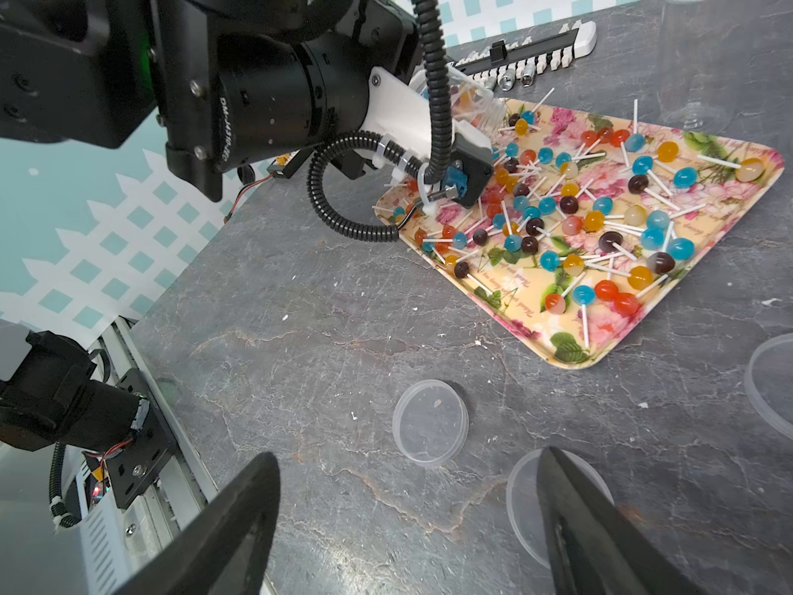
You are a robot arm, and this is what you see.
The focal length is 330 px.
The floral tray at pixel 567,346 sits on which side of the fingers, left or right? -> right
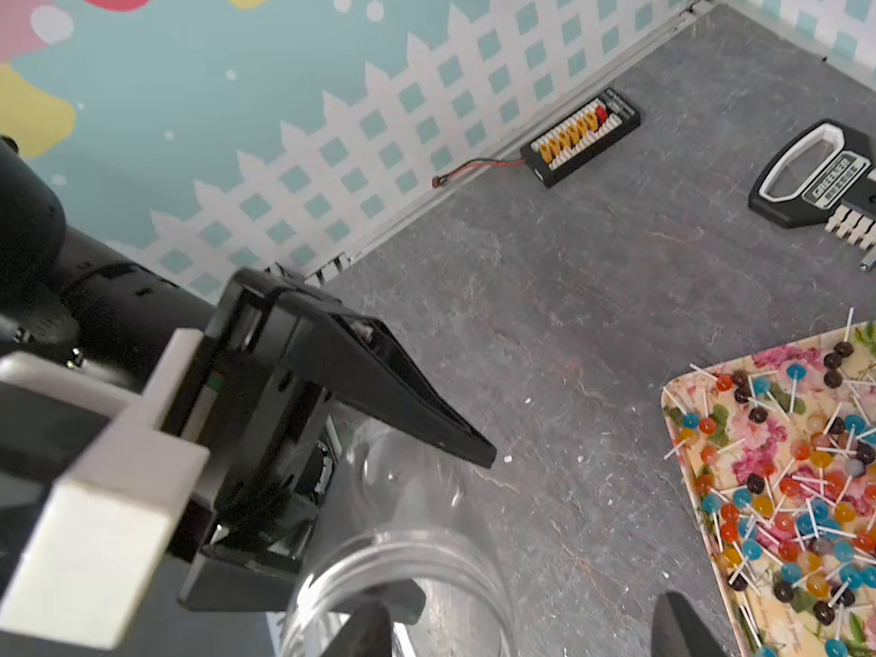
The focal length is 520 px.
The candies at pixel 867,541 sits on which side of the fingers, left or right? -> right
